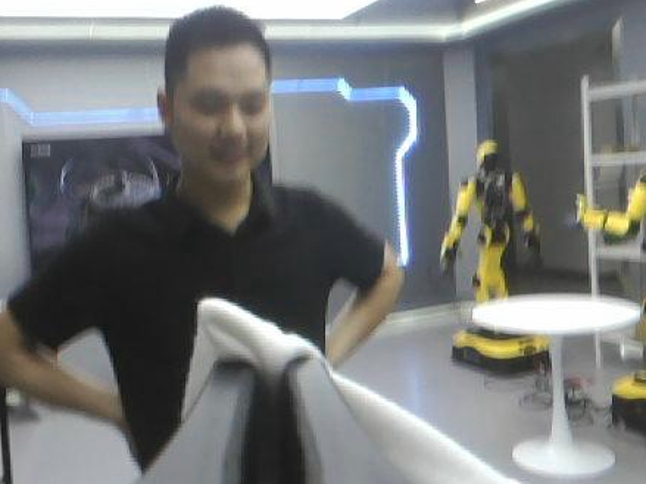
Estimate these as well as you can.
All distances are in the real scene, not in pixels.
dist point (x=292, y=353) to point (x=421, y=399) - 4.34 m
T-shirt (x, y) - (x=436, y=474)
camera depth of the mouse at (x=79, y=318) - no mouse in view
